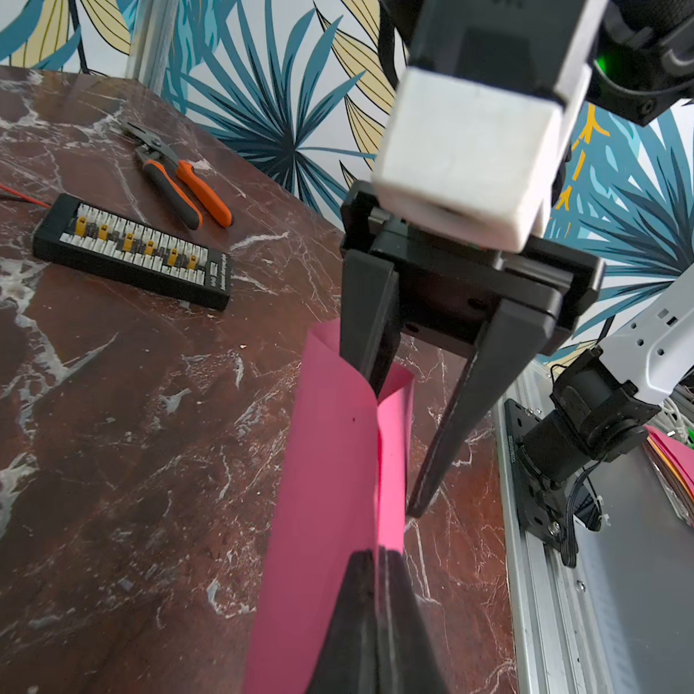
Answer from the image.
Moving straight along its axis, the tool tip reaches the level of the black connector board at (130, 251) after 26.6 centimeters.
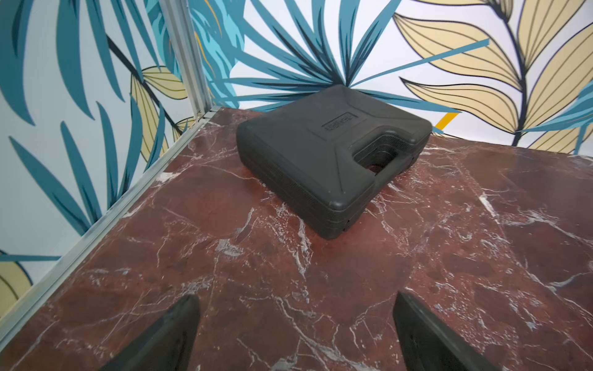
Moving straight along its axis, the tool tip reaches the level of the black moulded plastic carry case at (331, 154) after 17.2 centimeters.
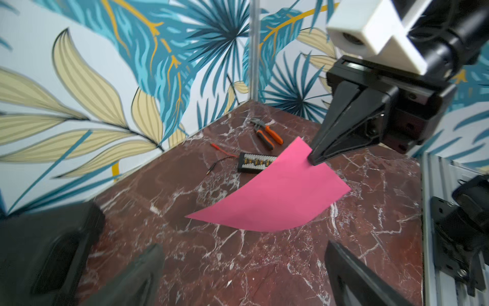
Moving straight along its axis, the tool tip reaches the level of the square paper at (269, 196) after 10.3 centimeters.
